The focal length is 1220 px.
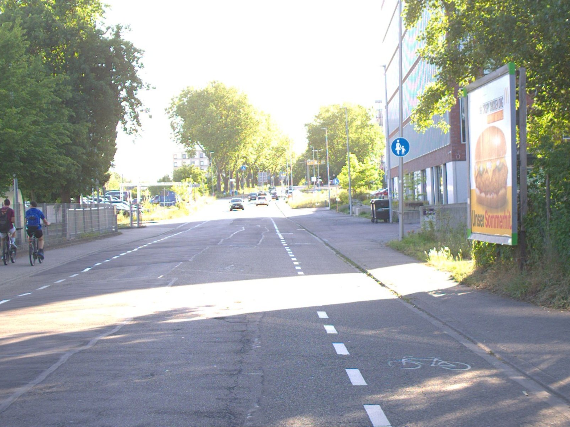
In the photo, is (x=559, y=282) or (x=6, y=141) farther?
(x=6, y=141)

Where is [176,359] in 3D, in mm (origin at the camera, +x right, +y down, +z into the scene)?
(-1053, 1419, 11905)

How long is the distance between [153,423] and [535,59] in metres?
13.5

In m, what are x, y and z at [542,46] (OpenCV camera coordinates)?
(4.17, -2.69, 19.80)

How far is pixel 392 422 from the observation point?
8515mm

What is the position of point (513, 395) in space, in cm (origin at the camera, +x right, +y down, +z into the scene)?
(186, 147, 996)

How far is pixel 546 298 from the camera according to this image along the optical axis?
17.3 metres

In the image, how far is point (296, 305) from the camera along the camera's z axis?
1881cm

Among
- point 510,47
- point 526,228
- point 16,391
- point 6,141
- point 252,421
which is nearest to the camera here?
point 252,421

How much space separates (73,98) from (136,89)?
9.16m

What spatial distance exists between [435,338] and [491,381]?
3597mm

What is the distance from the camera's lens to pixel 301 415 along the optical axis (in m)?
8.70

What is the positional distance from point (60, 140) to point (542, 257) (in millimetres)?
25745

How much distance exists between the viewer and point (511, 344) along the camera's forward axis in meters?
13.4

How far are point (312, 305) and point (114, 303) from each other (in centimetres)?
314

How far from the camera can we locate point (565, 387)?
10.2 meters

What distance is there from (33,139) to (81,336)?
26.1 metres

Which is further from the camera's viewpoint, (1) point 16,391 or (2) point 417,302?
(2) point 417,302

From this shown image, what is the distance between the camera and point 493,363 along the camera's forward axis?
12055 mm

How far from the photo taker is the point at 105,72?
53805mm

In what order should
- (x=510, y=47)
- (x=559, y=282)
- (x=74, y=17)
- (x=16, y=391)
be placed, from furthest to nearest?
(x=74, y=17) > (x=510, y=47) > (x=559, y=282) > (x=16, y=391)

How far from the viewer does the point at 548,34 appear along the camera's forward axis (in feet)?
66.2

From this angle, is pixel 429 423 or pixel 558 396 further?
pixel 558 396
